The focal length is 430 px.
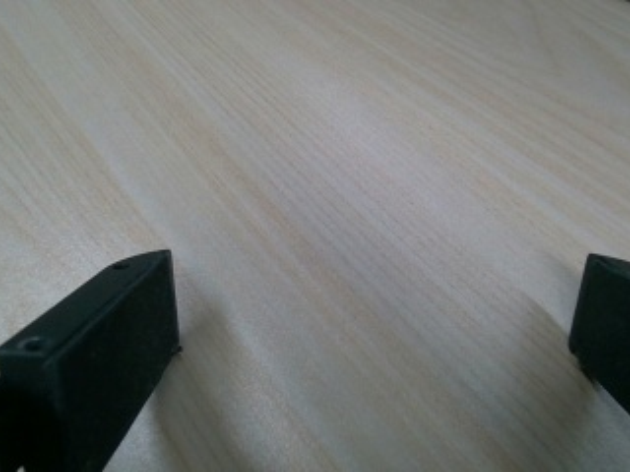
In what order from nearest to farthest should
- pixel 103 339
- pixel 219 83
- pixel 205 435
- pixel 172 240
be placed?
pixel 103 339, pixel 205 435, pixel 172 240, pixel 219 83

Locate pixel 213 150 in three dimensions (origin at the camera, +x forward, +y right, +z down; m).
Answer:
(0.123, -0.029, -0.024)

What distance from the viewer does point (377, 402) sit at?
0.295 ft

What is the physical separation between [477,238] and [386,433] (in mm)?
52

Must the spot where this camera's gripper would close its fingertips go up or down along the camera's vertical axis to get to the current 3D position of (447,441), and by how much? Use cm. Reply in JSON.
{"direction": "down", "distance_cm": 3.3}

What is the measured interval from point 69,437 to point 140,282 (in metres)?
0.025

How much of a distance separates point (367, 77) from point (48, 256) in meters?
0.104

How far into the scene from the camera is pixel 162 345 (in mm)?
80

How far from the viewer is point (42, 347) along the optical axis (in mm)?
55

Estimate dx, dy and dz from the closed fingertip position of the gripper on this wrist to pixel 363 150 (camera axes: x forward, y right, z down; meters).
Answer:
(0.010, 0.001, -0.033)

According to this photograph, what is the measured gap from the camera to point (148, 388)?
7.6cm

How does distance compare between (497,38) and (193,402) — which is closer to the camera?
(193,402)

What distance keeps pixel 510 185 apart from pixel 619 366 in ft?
0.182

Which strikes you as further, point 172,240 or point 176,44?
point 176,44

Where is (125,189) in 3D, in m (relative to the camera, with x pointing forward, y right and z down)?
(0.118, -0.051, -0.013)

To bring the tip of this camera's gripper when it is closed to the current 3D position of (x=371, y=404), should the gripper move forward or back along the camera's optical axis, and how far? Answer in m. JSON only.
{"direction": "back", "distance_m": 0.022}

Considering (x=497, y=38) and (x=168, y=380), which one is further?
(x=497, y=38)

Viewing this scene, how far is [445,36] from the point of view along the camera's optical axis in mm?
144

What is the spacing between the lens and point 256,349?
9.6 cm

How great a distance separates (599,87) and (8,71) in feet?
0.621

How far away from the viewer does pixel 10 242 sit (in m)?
0.111

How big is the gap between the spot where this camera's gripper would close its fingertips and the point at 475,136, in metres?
0.052

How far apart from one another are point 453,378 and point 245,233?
6.0 cm

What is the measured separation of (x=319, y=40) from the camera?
14.4 cm

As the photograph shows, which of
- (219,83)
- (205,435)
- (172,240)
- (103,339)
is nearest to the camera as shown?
(103,339)

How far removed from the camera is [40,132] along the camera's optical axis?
0.128 metres

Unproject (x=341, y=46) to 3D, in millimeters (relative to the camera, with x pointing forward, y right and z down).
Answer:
(143, 9, -64)
